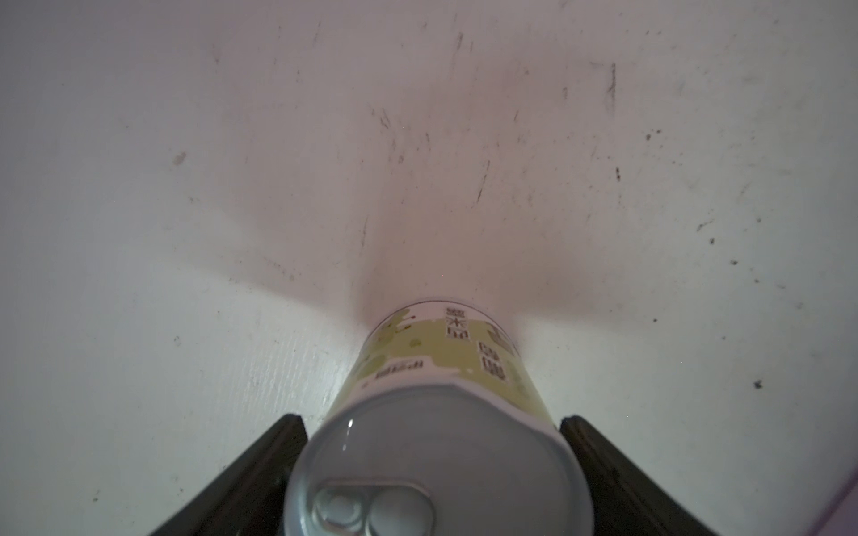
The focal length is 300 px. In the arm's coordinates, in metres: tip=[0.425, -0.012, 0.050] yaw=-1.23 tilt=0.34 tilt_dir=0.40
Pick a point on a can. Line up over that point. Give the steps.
Can: pixel (446, 361)
Spot straight below the gripper: (430, 433)
Error right in the image ≈ 0.004 m
Error up in the image ≈ 0.028 m
Image right, in the arm's axes = (cos(yaw), sin(yaw)) = (cos(-1.23), sin(-1.23)) = (0.334, -0.942)
Image up, in the arm's axes = (-sin(yaw), cos(yaw)) = (0.942, 0.334)
Move = error right × image right + error up × image up = 0.004 × (0.334, -0.942) + 0.028 × (0.942, 0.334) = (0.028, 0.006) m
New position = tip + move = (0.425, -0.012) + (0.028, 0.006) = (0.453, -0.006) m
Length of the move = √(0.028² + 0.006²) = 0.029 m
Lined up already (within 0.02 m)? 0.029 ≥ 0.02, so no
